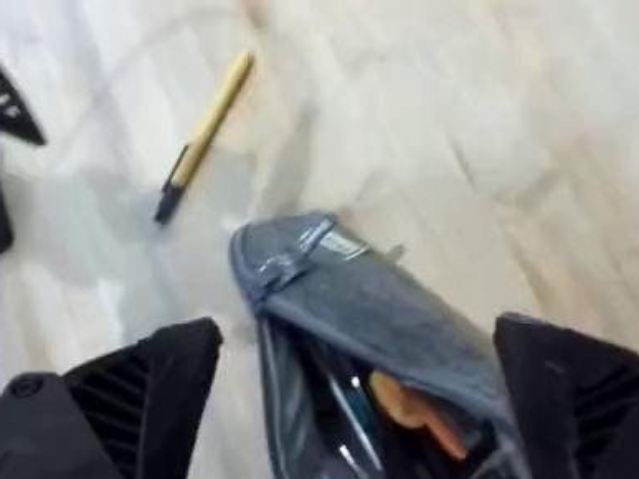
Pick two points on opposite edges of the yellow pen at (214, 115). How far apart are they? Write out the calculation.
Physical size: about 14.8 cm
Edges: (156, 222), (250, 51)
Size in the image = sqrt((250 - 156)^2 + (222 - 51)^2) = 195 px
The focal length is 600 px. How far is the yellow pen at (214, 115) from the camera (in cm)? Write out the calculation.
Distance = focal length * physical size / size in the image = 600 * 14.8 / 195 = 45.5 cm
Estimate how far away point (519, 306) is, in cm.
35.7
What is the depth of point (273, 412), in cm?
32.1
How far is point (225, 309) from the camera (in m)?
0.445
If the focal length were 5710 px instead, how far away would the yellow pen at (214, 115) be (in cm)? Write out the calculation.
Distance = focal length * physical size / size in the image = 5710 * 14.8 / 195 = 433.4 cm
